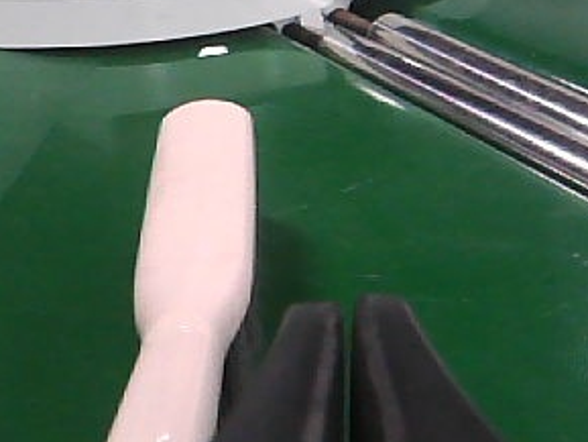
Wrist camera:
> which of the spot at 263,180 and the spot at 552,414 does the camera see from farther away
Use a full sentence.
Out of the spot at 263,180 and the spot at 552,414, the one further from the camera is the spot at 263,180.
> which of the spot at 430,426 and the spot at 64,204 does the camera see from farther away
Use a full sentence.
Out of the spot at 430,426 and the spot at 64,204, the one further from the camera is the spot at 64,204.
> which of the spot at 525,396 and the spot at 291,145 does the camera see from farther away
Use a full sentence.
Out of the spot at 525,396 and the spot at 291,145, the one further from the camera is the spot at 291,145.
